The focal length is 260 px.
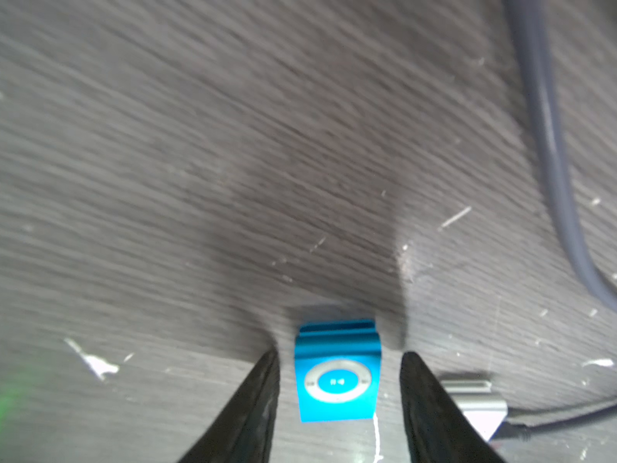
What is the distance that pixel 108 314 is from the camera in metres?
0.085

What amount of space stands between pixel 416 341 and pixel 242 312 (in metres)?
0.063

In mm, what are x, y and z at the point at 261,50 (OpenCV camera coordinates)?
(-9, -33, 50)

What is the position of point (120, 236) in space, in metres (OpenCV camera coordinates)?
(-0.047, 0.001, 0.071)

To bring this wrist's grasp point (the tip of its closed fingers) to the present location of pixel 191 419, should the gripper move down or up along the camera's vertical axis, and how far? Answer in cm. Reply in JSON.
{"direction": "down", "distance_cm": 2.5}

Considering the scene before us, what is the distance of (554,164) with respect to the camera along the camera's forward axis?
0.060 metres

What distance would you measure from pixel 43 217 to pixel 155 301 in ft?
0.104

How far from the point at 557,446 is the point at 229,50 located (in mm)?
245

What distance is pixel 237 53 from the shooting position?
0.050 meters

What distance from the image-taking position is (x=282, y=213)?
68 millimetres

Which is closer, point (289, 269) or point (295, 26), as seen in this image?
point (295, 26)

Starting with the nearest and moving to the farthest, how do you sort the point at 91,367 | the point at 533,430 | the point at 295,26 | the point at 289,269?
1. the point at 295,26
2. the point at 289,269
3. the point at 91,367
4. the point at 533,430

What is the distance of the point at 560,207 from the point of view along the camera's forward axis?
0.215ft

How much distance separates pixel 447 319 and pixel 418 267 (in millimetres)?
27

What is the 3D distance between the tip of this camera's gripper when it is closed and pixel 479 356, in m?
0.059

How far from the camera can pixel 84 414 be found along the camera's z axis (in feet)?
0.364

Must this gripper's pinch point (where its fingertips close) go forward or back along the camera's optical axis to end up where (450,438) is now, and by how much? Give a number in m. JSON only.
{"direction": "back", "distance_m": 0.044}

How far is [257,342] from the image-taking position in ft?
0.303

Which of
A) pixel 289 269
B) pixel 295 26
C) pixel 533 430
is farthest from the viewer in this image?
pixel 533 430

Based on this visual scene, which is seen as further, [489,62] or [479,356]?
[479,356]

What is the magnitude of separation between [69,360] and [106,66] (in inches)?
3.55

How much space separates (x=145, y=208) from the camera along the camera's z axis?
67mm

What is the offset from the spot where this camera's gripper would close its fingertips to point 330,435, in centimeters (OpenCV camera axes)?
(0.1, 4.4, 3.0)

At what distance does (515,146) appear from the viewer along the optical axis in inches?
2.27

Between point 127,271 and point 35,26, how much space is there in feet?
0.168

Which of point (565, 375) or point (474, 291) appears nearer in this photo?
point (474, 291)

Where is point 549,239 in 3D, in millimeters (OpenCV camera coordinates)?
(73, 2, 71)
